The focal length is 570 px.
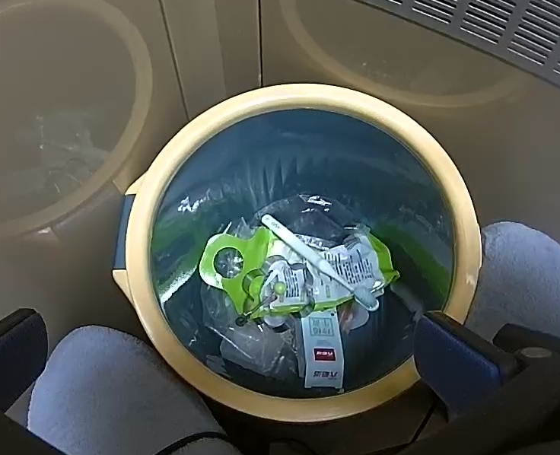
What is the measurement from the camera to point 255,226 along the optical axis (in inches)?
24.99

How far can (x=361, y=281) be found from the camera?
0.594 metres

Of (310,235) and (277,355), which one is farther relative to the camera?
(310,235)

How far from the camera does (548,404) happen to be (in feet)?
0.262

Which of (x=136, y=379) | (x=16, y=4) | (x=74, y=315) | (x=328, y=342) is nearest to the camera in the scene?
(x=16, y=4)

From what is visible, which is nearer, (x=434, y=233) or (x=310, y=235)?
(x=434, y=233)

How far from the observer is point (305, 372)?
1.754ft

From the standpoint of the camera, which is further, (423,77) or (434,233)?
(434,233)

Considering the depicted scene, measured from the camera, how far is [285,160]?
574 mm

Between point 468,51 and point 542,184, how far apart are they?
6.44 inches

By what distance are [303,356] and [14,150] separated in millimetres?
344

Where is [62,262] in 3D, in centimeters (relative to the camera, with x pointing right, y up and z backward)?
(-17.0, -2.9, -42.2)

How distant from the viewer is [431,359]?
127 millimetres

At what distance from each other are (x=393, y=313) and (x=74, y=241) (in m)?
0.337

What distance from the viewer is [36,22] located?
0.273m

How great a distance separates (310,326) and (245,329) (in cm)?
6.8

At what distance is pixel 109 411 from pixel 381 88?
13.95 inches

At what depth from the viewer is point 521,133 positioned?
447 mm

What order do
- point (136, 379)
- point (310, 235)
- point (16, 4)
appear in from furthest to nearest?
point (310, 235)
point (136, 379)
point (16, 4)

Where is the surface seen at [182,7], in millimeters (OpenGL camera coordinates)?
(-78, 178, -430)

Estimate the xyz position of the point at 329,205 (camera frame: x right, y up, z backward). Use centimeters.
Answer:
(5.5, 2.5, -63.3)

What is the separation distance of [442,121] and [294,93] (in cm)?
13.7

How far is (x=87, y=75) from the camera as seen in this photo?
0.347 metres
